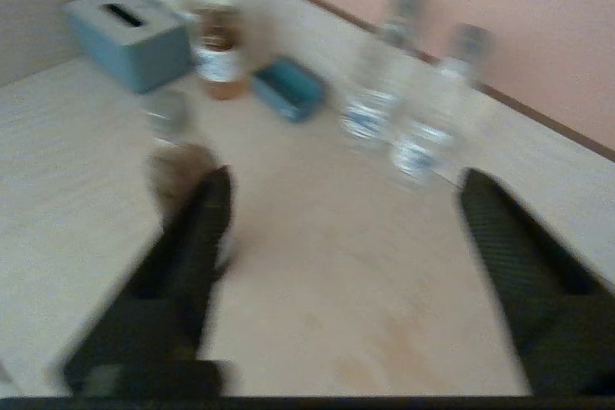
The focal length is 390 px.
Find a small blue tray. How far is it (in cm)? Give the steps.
Position in the image: (288, 87)
Endpoints: (273, 108), (303, 67)
Span in the image = √((303 - 273)² + (108 - 67)²) = 51 px
True span ≈ 8.3 cm
Depth = focal length × true span / span in the image = 390 × 8.3 / 51 = 63.5 cm
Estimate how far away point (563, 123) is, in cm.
42.5
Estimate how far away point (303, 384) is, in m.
0.375
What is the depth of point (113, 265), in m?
0.431
